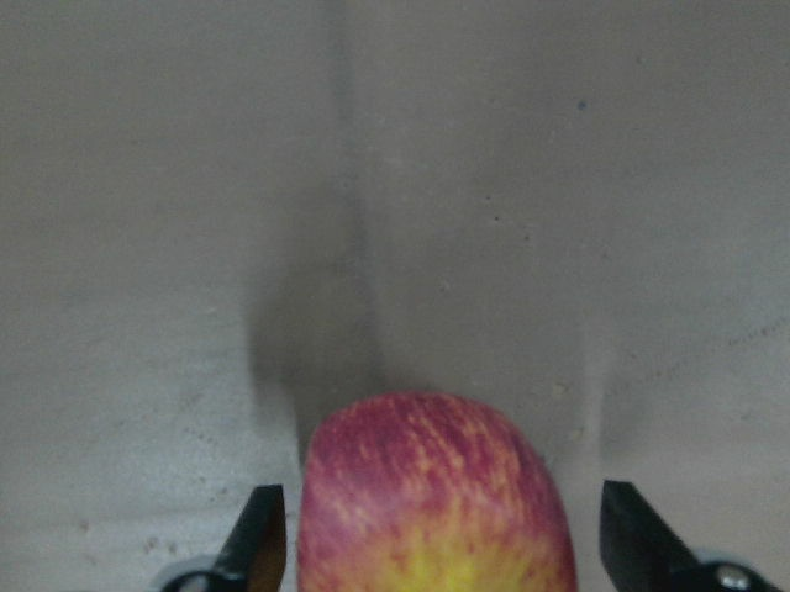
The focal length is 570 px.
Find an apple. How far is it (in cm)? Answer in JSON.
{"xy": [428, 493], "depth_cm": 10.6}
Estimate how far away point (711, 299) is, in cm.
16.1
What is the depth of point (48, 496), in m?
0.159
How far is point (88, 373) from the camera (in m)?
0.155
